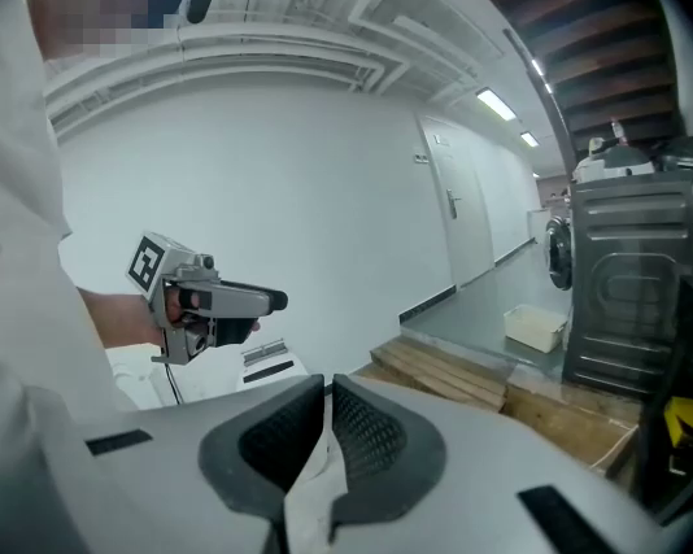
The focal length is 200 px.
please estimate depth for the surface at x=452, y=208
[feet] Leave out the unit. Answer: 6.9
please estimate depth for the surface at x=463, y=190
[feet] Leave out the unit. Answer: 7.4
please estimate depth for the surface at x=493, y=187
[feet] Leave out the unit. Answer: 9.0
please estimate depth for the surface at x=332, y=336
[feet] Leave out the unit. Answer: 4.6
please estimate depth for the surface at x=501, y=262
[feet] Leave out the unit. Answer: 9.1
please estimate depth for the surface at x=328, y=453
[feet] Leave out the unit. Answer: 2.7
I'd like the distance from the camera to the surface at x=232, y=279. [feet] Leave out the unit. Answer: 3.6
